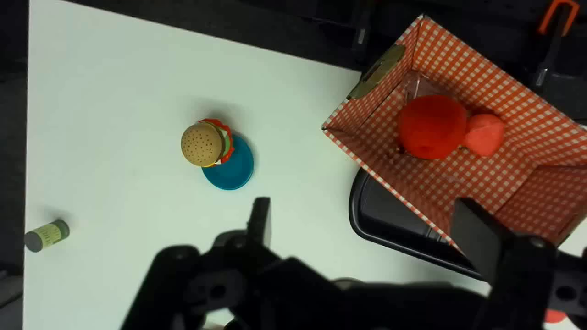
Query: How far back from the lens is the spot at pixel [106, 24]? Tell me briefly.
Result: I'd estimate 584 mm.
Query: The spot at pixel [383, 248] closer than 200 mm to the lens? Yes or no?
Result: no
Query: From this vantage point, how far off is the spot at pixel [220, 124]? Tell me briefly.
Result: Maybe 542 mm.
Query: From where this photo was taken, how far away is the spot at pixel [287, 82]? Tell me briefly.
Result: It's roughly 527 mm from the lens.
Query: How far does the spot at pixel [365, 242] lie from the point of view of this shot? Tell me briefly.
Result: The camera is 550 mm from the spot at pixel [365, 242].
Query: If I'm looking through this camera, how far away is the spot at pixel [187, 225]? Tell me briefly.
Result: Close to 633 mm.
